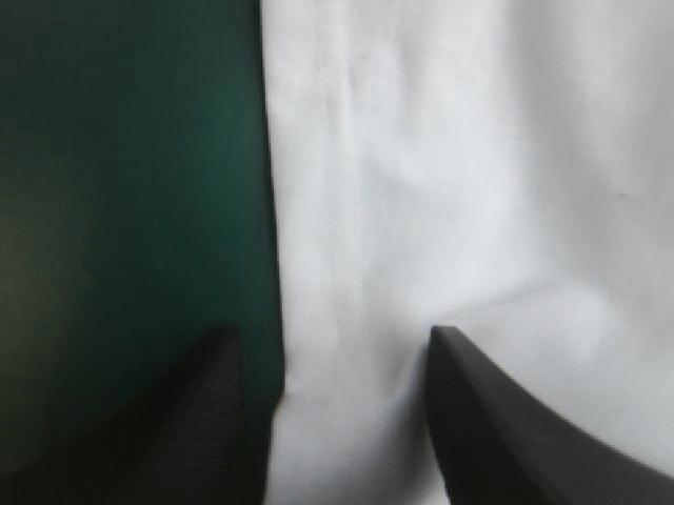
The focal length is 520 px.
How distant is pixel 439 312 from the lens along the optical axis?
0.128 m

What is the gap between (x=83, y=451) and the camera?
7.0 cm

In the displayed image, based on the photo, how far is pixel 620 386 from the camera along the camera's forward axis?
0.136 meters

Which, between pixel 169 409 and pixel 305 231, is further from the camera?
pixel 305 231

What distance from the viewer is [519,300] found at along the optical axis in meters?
0.133

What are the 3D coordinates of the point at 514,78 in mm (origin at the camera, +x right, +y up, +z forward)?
(47, 38, 135)

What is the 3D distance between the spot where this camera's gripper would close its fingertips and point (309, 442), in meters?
0.020

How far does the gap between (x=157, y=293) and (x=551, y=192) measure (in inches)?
3.96

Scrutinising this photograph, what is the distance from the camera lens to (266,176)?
12.4 centimetres

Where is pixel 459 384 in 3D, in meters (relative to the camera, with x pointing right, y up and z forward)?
(0.023, -0.029, 0.094)

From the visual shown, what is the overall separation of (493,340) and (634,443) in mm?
47

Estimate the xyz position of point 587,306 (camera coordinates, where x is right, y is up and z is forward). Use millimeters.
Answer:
(65, -21, 134)

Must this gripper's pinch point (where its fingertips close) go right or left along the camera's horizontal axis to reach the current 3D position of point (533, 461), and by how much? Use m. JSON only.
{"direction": "right", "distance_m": 0.024}

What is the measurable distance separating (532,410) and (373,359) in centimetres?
4.6

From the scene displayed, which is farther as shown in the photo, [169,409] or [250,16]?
[250,16]

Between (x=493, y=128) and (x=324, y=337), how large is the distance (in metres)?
0.068

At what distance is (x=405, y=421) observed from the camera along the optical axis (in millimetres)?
123

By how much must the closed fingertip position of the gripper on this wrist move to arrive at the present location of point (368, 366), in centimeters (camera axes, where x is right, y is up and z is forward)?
(0.7, -0.1, 0.2)

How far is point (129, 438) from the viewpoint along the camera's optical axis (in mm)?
74

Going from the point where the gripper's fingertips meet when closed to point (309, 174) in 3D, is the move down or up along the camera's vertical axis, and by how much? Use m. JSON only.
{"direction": "up", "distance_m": 0.044}

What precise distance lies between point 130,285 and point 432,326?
7.0cm

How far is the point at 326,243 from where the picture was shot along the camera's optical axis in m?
0.121

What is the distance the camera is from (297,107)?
121 mm
